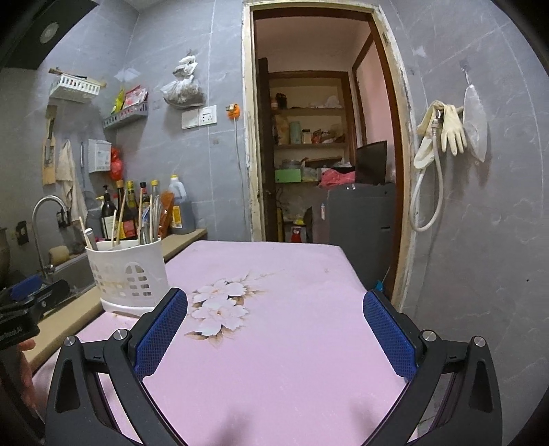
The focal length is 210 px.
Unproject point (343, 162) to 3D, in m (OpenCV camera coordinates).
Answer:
(0.706, -0.662, 1.946)

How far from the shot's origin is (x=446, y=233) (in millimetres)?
673

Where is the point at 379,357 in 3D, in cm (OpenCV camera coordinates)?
(12.9, 15.4, 19.6)

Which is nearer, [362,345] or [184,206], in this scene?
[362,345]

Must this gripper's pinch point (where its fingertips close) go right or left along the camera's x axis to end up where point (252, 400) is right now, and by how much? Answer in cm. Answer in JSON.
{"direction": "left", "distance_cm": 2.2}

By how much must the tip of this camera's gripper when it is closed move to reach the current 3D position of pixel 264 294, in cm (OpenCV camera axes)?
(-1.5, 8.3, 24.6)

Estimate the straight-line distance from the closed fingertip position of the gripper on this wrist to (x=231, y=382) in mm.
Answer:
152

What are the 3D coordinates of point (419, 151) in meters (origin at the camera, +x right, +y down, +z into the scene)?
(0.595, -0.315, 0.659)

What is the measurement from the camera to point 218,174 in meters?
0.864

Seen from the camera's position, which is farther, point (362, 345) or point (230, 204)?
point (230, 204)

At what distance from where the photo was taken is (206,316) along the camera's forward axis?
12.03 inches

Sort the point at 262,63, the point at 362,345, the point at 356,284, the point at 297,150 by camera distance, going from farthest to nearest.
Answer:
1. the point at 297,150
2. the point at 262,63
3. the point at 356,284
4. the point at 362,345

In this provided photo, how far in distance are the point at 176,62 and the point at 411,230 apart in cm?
141.3

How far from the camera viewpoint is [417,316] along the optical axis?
85.8 centimetres

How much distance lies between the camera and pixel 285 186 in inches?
84.15

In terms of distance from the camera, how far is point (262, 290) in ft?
1.287

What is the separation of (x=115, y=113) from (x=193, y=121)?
0.444 m

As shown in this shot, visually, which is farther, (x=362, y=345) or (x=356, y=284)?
(x=356, y=284)

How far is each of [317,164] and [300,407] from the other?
2.065 metres

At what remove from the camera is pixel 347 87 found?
5.592 feet

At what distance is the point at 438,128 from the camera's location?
55.4 centimetres

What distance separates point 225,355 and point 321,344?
0.124m

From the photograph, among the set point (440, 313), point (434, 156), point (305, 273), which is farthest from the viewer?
point (440, 313)

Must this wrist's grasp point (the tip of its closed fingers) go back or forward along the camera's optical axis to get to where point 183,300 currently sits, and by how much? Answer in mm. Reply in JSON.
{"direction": "back", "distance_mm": 28}

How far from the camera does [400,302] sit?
3.014 feet

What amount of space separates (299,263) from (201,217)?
0.581 m

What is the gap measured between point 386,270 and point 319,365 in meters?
1.297
